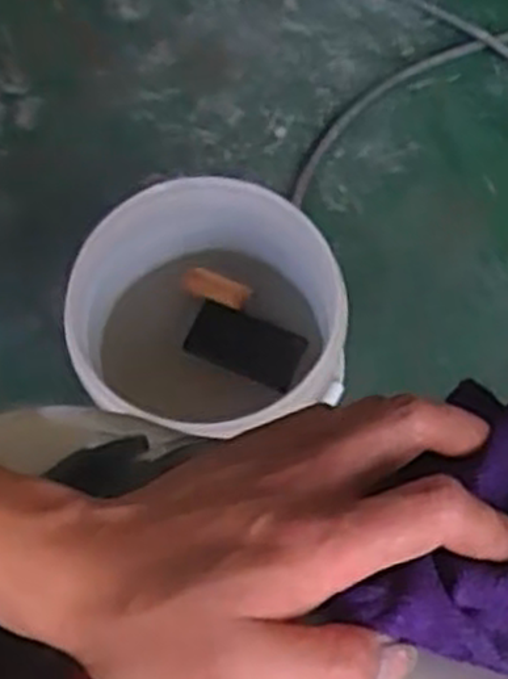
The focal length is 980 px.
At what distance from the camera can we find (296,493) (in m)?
0.318

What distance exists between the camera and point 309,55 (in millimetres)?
1546

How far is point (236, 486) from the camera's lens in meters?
0.327

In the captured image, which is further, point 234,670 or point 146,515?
point 146,515

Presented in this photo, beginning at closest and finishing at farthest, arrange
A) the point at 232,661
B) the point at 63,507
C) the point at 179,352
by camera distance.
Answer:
the point at 232,661 → the point at 63,507 → the point at 179,352

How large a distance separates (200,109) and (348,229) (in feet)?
0.984

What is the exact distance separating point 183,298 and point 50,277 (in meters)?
0.308

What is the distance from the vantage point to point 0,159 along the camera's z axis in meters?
1.494

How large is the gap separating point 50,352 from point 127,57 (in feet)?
1.728

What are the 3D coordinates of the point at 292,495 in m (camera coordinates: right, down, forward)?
(0.012, 0.050, 0.318)

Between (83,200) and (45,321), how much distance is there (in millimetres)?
196

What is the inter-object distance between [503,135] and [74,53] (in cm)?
70.0

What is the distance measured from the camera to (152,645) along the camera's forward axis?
29.8cm

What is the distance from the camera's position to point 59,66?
5.171 ft

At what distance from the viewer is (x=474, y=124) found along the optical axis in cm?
148.4

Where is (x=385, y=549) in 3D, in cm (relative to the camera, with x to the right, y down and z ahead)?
(4.0, 6.4, 30.4)

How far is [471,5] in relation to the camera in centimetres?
159.8

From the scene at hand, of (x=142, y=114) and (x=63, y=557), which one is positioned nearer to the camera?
(x=63, y=557)

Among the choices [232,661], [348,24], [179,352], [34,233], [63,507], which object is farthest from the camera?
[348,24]

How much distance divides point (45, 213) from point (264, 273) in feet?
1.482

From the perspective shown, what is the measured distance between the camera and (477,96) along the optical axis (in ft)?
4.928

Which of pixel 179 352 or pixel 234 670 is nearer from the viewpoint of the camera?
pixel 234 670

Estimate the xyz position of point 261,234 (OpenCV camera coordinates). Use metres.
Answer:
(0.008, -0.118, 1.097)
